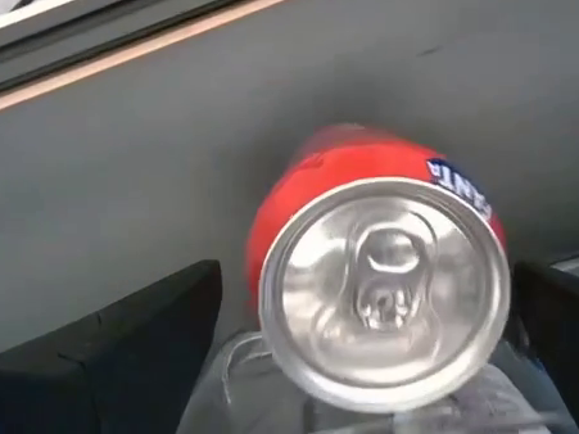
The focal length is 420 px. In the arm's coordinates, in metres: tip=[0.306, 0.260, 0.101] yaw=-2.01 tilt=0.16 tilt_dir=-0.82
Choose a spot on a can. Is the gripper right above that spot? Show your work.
Can: pixel (378, 262)
Spot straight below the gripper: (375, 279)
Offset right in the picture ≈ -0.002 m
Offset up in the picture ≈ 0.012 m
Picture right, in the arm's axes = (cos(yaw), sin(yaw)) = (cos(-2.01), sin(-2.01)) = (-0.425, -0.905)
Picture up, in the arm's axes = (-sin(yaw), cos(yaw)) = (0.905, -0.425)
Move = offset right × picture right + offset up × picture up = -0.002 × (-0.425, -0.905) + 0.012 × (0.905, -0.425) = (0.012, -0.003) m
Target = tip + move = (0.306, 0.260) + (0.012, -0.003) = (0.318, 0.257) m
Distance to move = √(0.012² + (-0.003)²) = 0.012 m
Lined up (within 0.02 m)? 0.012 < 0.02, so yes
